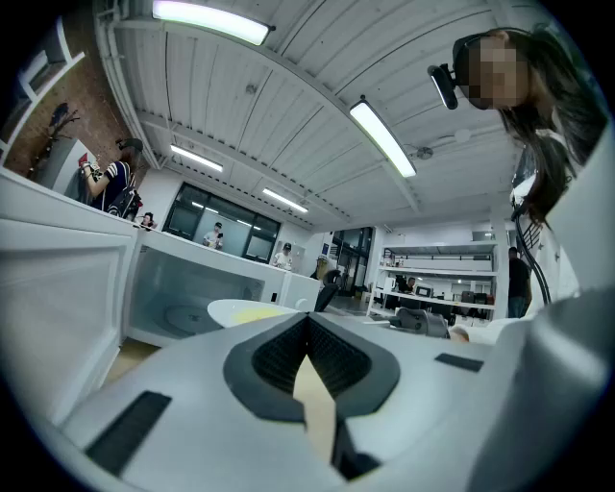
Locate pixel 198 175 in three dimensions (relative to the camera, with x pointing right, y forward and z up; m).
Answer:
(-3.050, 3.275, 1.930)

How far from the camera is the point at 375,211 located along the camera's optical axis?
3538 millimetres

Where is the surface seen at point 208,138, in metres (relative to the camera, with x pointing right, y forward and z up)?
(-1.885, 2.069, 2.003)

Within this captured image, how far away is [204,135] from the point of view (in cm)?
202.4

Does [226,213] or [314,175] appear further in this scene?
[226,213]

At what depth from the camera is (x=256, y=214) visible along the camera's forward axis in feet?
14.469

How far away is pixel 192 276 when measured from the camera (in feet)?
1.494

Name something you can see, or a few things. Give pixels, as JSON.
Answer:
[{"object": "plate", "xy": [249, 310]}]

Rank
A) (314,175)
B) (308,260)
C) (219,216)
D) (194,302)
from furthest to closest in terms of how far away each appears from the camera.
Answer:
1. (308,260)
2. (219,216)
3. (314,175)
4. (194,302)

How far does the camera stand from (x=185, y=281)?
1.441 ft

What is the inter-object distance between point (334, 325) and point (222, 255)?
29.4 centimetres

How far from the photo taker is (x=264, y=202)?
14.681 ft

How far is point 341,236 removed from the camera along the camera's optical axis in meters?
4.612

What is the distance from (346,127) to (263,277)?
2.191 meters

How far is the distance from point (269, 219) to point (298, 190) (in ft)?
5.697

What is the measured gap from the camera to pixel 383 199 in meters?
2.944

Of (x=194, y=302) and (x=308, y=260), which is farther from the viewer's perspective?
(x=308, y=260)

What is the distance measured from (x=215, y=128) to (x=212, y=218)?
252.5 centimetres
